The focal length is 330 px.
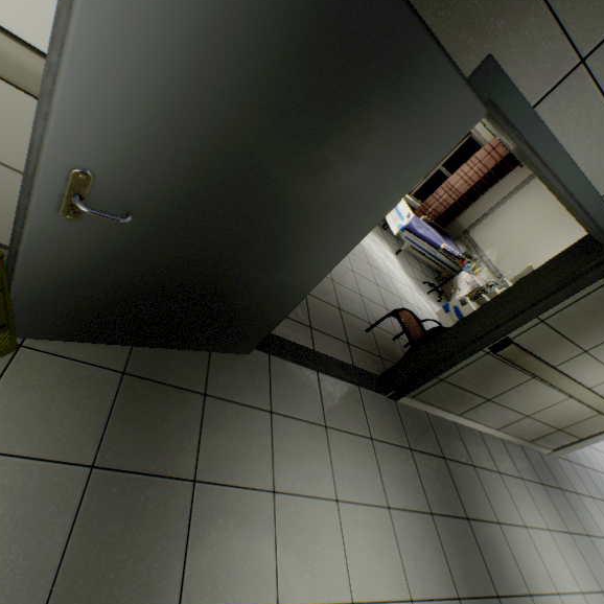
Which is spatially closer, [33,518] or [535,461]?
[33,518]

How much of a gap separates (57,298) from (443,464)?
3394mm

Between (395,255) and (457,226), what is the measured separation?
7.76ft

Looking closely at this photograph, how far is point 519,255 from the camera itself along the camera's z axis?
21.1 ft

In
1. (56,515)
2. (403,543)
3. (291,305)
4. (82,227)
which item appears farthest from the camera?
(403,543)

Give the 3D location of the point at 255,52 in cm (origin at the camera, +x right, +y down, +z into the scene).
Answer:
(-14, -76, 100)

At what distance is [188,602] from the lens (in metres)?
1.46

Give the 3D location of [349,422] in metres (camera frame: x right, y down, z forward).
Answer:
(0.39, 0.99, 2.80)

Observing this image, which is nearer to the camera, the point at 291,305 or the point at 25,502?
the point at 25,502

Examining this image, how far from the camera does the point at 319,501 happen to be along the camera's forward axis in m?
2.16

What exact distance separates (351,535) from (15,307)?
227 cm

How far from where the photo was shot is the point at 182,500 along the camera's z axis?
168 cm

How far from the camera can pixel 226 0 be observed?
0.88 m

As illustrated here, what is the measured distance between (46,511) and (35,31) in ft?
6.08

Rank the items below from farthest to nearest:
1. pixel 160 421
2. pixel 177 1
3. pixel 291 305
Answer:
1. pixel 291 305
2. pixel 160 421
3. pixel 177 1

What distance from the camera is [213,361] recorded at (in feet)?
7.61

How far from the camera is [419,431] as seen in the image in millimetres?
3352

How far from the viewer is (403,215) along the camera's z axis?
6255 millimetres

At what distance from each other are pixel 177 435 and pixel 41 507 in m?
0.63

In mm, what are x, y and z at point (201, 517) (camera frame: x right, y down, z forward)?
(-506, 1075, 1683)

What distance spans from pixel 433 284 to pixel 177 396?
18.8ft

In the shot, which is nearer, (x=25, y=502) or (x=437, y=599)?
(x=25, y=502)

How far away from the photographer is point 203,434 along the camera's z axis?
1952mm
